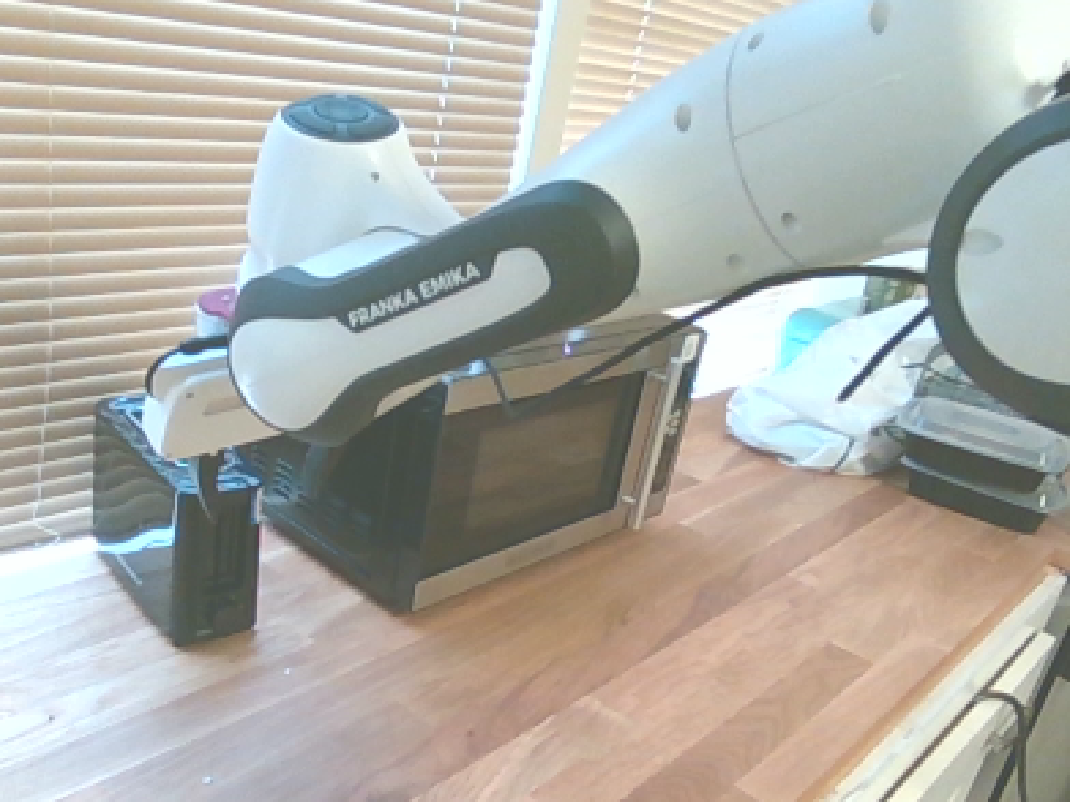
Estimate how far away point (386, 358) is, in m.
0.535
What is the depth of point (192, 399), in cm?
71.6
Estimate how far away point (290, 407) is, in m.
0.575
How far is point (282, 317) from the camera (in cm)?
55.6
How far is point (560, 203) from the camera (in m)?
0.457
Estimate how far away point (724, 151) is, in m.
0.433
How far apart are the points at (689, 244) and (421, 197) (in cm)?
21.5
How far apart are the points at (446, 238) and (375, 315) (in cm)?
5.5
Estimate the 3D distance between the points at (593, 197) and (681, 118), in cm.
4.6
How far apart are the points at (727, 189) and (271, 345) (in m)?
0.242
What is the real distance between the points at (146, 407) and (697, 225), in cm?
42.2
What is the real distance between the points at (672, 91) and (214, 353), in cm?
36.8
